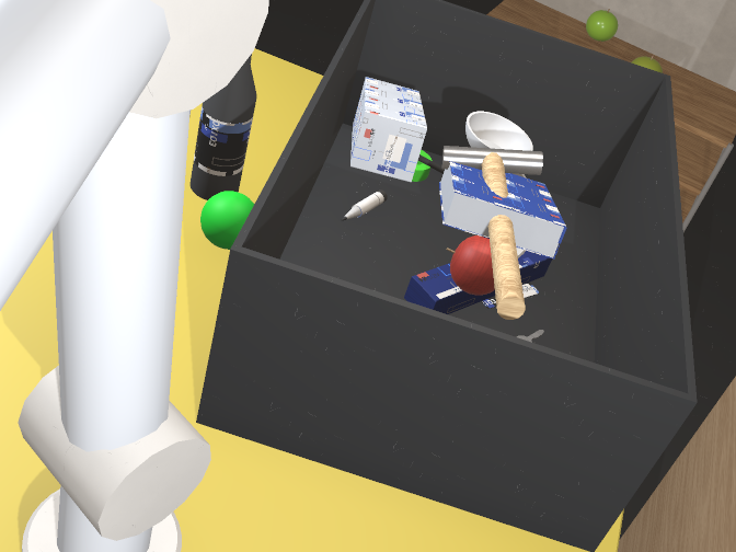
Q: please estimate depth for the box @ x=388, y=129
(Unit: cm) Digits only.
A: 111.8
Q: Estimate the distance from the camera to the marker @ x=366, y=205. (Unit: cm) Digits only.
A: 123.4
Q: When you look at this picture and think about how far things are from the camera, which would you say is nearer, point x=547, y=227 or the bottle @ x=223, y=136?
A: point x=547, y=227
Q: From the camera's point of view, which is nearer: the bowl @ x=495, y=133 or point x=117, y=157?
A: point x=117, y=157
Q: depth of point x=384, y=305
(Unit: cm) Digits only.
A: 80.0
Q: Work out how far point x=633, y=198 is from the bottle @ x=223, y=136. (Unit: cm) Digits only.
A: 50.5
